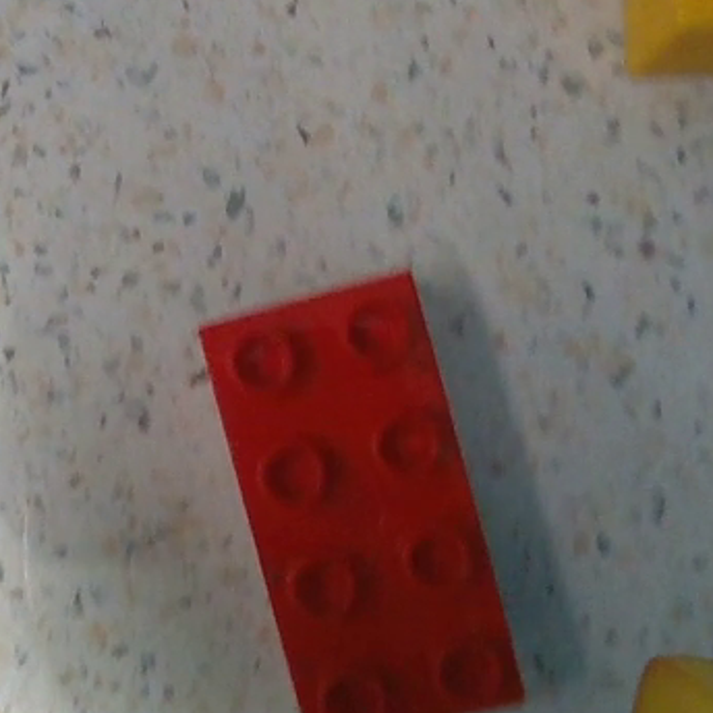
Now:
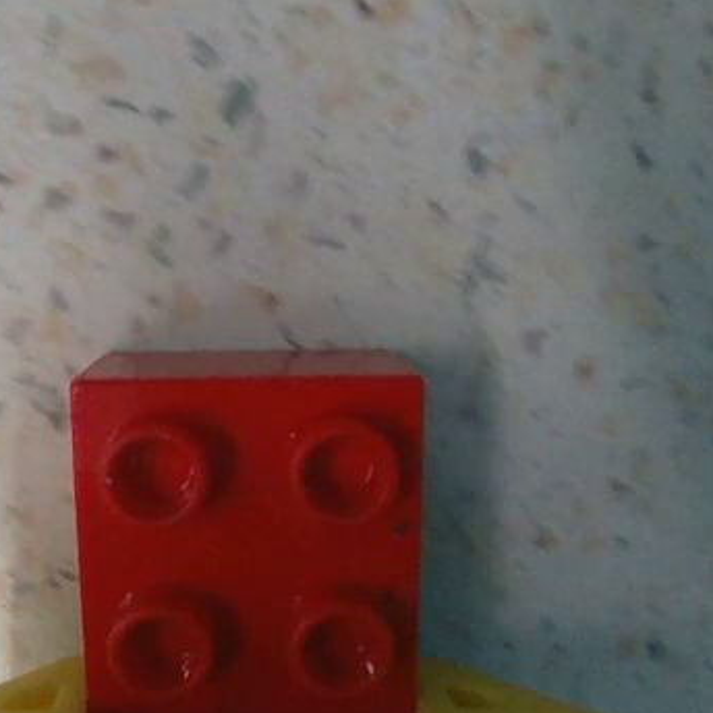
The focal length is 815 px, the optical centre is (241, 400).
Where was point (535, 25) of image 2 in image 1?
[416, 128]
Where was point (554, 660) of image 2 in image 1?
[525, 562]
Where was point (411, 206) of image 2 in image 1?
[356, 250]
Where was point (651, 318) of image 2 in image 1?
[538, 299]
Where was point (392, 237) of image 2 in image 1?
[347, 272]
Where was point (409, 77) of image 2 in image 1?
[340, 172]
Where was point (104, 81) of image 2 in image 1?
[151, 205]
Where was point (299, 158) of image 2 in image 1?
[278, 232]
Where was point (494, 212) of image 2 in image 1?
[412, 246]
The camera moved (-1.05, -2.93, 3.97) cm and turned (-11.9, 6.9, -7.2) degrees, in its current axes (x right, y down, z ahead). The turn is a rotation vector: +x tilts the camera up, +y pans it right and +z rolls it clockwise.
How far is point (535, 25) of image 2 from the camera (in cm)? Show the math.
Match in image 1: (416, 128)
Lens distortion: small
Corrected for the turn = (416, 128) rotated by (11.9, -6.9, 7.2) degrees = (373, -47)
Disparity in x = 373 - 535 = -162 px
Pixels from centre = 373 - 241 = 132 px
Depth = (focal length · move right - pixels from centre · move ahead) / disparity = (815 · (-1.05) - 132 · 3.97) / (-162) = (-855.75 - 524.04) / (-162) = -1379.79 / (-162) = 8.5 cm
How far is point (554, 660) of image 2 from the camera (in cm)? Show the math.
Match in image 1: (525, 562)
Lens distortion: small
Corrected for the turn = (525, 562) rotated by (11.9, -6.9, 7.2) degrees = (403, 415)
Disparity in y = 415 - 660 = -245 px
Pixels from centre = 415 - 400 = 15 px
Depth = (focal length · move down - pixels from centre · move ahead) / disparity = (815 · (-2.93) - 15 · 3.97) / (-245) = (-2387.95 - 59.55) / (-245) = -2447.5 / (-245) = 10.0 cm
